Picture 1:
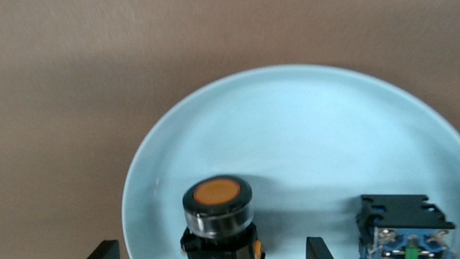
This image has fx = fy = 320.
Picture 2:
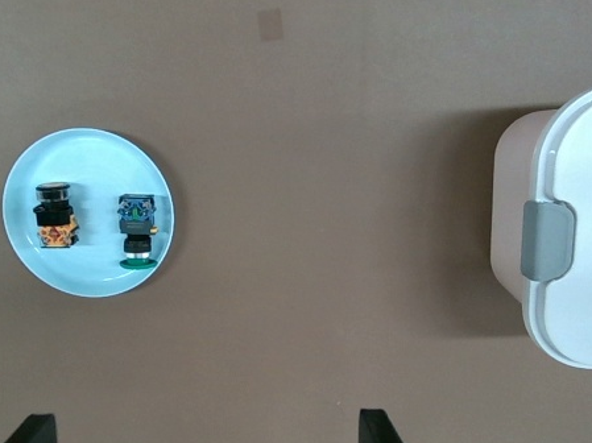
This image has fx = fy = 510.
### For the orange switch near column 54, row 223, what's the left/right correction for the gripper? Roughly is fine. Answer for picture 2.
19 centimetres to the left to line up with the orange switch near column 54, row 223.

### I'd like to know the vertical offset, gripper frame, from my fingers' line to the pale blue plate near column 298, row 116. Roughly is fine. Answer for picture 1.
Looks like 7 centimetres up.

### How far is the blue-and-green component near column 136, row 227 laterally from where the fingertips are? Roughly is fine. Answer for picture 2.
It's 10 centimetres to the left.

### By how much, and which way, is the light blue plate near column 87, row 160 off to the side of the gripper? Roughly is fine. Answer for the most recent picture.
Looks like 16 centimetres to the left.

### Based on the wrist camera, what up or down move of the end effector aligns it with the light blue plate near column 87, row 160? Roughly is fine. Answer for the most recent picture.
Shift 10 centimetres up to line up.

